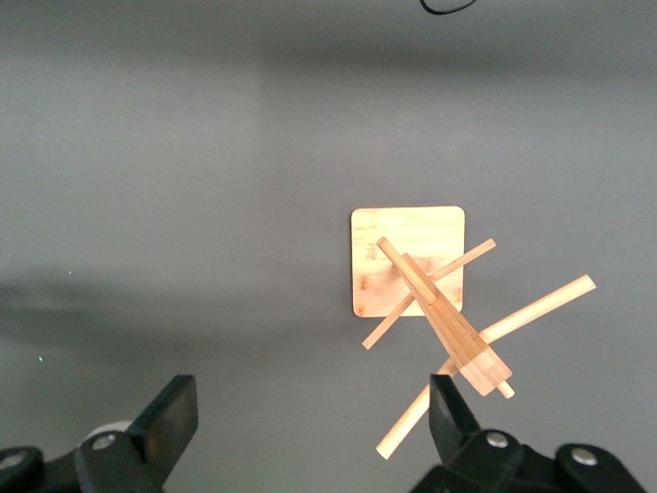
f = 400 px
The distance between the lens and point 36,323 is sixty-one centimetres.
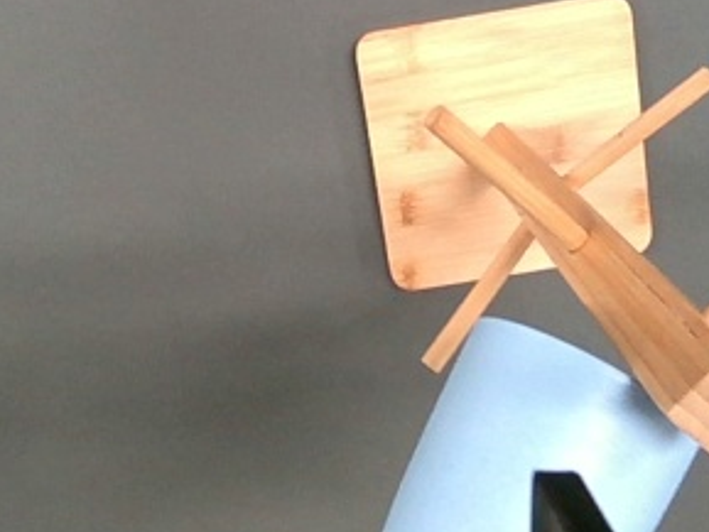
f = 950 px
The distance between the lens and point 226,489 is sixty-four centimetres.
